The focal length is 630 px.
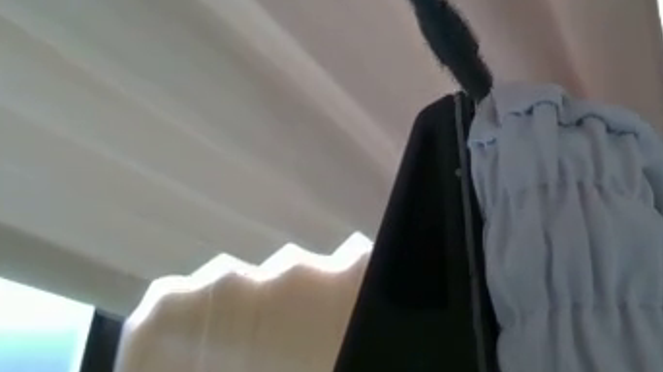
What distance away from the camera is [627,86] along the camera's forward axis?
77.0 centimetres

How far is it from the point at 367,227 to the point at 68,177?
20.53 inches

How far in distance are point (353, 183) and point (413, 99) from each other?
28.4cm

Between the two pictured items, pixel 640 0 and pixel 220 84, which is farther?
pixel 220 84

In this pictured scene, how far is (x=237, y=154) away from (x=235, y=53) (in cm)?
21.8

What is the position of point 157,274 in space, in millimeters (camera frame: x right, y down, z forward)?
(-400, 199, 1580)

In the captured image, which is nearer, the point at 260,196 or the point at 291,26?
the point at 291,26

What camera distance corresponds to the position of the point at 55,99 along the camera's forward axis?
2.912 feet

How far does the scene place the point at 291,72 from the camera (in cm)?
79.1

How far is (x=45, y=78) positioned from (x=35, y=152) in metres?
0.214

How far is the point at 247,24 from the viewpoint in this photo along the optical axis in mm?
708

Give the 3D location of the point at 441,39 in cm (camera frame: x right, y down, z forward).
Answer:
(7.4, -10.2, 42.8)

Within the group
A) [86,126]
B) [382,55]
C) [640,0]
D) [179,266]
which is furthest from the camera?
[179,266]

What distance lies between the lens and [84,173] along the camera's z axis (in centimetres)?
109.9

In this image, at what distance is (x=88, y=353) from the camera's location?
63.23 inches

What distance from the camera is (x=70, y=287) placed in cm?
148.1

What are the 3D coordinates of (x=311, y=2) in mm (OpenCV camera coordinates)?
(-23, -196, 672)

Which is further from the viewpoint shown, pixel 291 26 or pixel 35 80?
pixel 35 80

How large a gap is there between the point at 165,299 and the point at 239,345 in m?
0.276

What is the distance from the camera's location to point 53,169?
108.5 centimetres

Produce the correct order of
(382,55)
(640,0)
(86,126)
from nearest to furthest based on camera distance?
(640,0), (382,55), (86,126)

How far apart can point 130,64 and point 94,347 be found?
102.0 centimetres

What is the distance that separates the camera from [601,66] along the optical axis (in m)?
0.753
